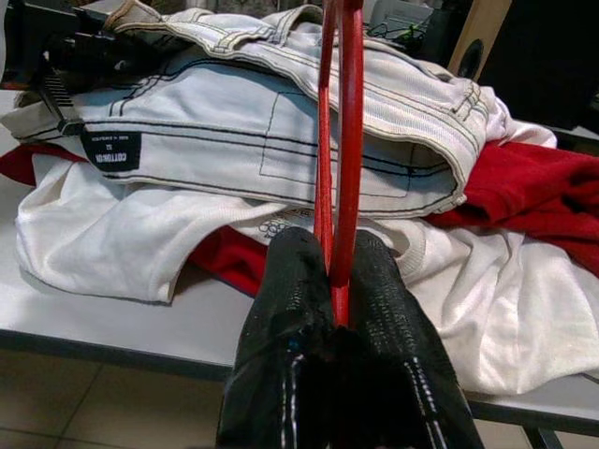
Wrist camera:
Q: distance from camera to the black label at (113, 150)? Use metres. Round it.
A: 0.22 m.
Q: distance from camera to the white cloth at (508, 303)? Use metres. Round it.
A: 0.19 m.
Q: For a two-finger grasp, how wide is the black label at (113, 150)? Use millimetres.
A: 23 mm.
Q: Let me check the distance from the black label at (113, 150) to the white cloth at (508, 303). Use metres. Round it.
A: 0.23 m.
